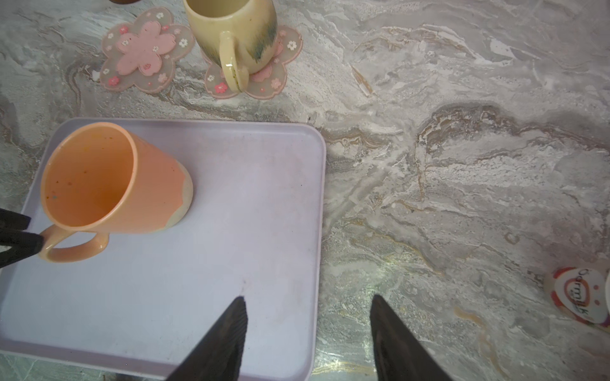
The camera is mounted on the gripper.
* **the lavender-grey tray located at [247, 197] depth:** 264 mm
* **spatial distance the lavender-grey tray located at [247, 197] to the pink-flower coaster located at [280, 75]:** 168 mm
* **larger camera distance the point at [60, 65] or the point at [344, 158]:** the point at [60, 65]
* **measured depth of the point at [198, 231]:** 259 mm
